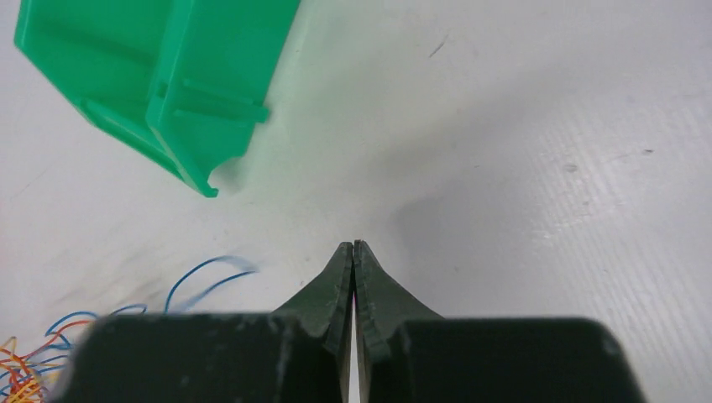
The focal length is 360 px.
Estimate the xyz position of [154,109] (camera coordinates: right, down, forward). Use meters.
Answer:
(-0.094, -0.044, 0.167)

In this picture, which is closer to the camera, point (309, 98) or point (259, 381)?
point (259, 381)

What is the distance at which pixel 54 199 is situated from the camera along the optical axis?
1.087 feet

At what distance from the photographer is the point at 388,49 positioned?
0.206m

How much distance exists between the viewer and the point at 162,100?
0.163 meters

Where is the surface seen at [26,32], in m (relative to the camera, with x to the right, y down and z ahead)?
(-0.186, -0.097, 0.204)

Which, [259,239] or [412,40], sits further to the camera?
[259,239]

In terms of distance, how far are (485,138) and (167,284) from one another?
25.5 centimetres

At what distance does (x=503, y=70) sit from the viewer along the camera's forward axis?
0.604 ft

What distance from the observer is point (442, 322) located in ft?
0.108

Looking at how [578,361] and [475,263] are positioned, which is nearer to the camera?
[578,361]

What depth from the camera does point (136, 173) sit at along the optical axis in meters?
0.288

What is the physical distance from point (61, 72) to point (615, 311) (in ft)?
1.119

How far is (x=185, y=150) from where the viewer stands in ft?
0.628

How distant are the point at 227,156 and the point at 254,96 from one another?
41mm

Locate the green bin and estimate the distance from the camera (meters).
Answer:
[159, 84], 0.166 meters

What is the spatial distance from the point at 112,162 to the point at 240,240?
14.2 cm

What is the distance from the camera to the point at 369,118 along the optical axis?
213mm
